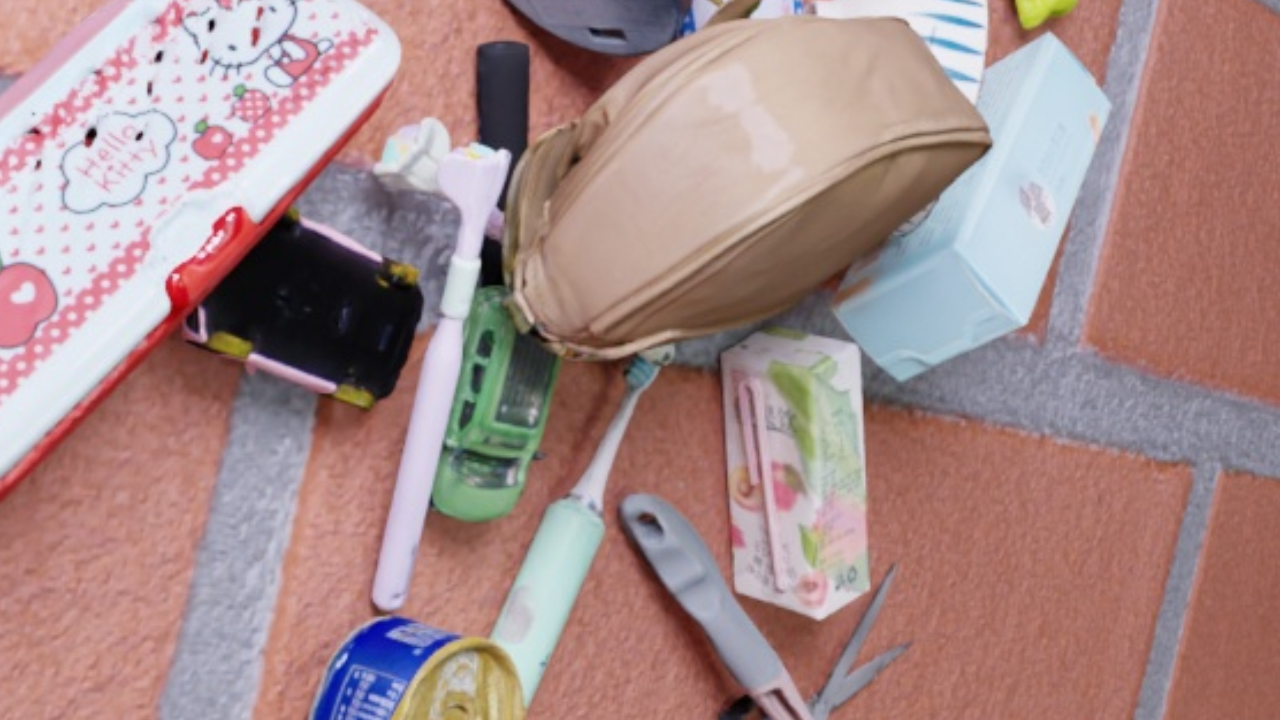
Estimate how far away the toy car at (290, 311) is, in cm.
70.8
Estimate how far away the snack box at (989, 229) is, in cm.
95.5
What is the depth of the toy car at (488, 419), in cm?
78.5
